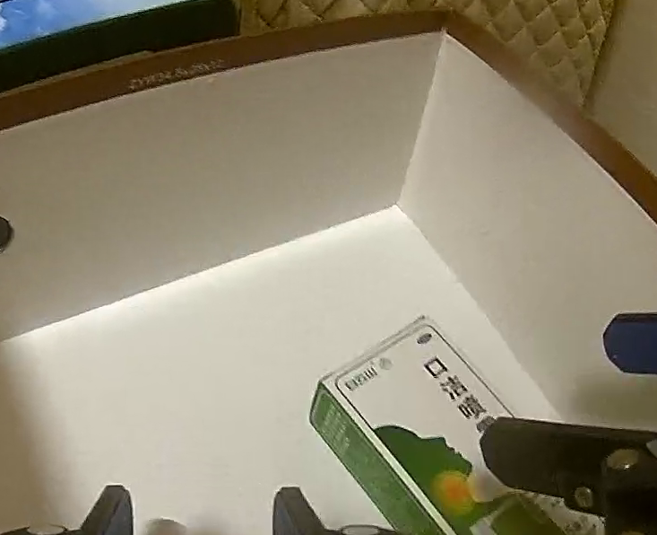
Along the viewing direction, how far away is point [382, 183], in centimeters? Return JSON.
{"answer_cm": 32.3}
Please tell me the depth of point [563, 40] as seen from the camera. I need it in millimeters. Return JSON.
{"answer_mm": 574}
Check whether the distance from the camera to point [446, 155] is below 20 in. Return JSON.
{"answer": true}
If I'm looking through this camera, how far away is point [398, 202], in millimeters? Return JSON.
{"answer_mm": 342}
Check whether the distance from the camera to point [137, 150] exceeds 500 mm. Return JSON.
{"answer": false}
